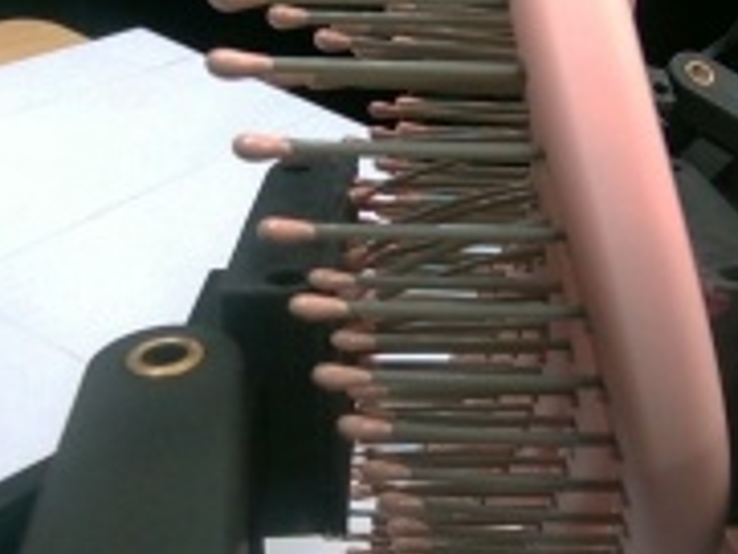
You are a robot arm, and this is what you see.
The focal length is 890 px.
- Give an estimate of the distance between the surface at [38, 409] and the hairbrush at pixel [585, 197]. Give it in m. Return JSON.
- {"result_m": 0.275}
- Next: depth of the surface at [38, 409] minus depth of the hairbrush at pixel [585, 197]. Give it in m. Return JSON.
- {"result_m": 0.238}
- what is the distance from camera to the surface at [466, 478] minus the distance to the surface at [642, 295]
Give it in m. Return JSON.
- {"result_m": 0.021}
